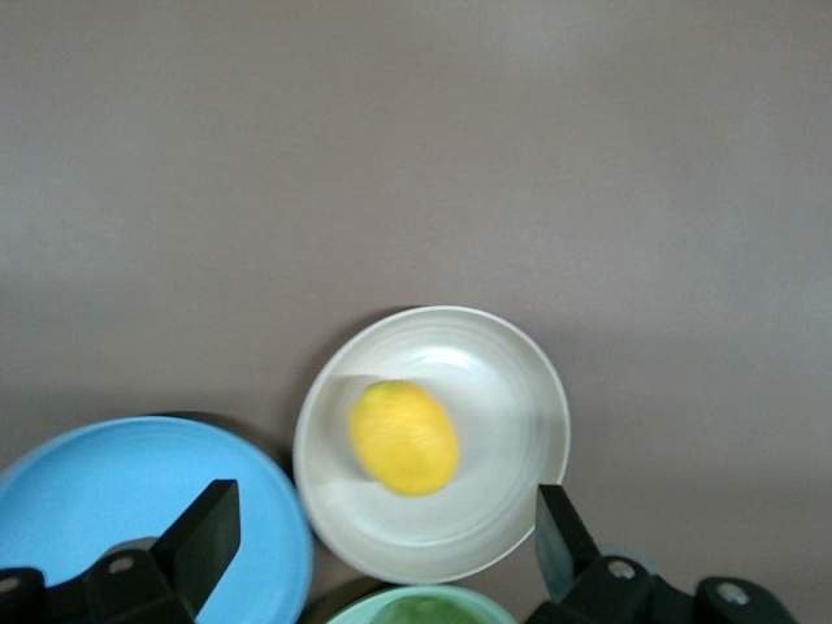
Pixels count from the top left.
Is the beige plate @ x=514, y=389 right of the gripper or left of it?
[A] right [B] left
[A]
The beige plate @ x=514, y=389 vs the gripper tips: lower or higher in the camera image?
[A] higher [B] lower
[A]
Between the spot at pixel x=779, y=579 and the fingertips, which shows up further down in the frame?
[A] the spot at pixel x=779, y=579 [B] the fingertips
[A]
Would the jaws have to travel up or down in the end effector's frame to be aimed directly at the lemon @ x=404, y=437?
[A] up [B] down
[B]
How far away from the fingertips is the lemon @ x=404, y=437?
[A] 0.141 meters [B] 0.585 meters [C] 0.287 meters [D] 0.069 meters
[A]
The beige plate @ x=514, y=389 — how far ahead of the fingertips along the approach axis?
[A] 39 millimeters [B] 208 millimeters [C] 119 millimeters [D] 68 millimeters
[B]
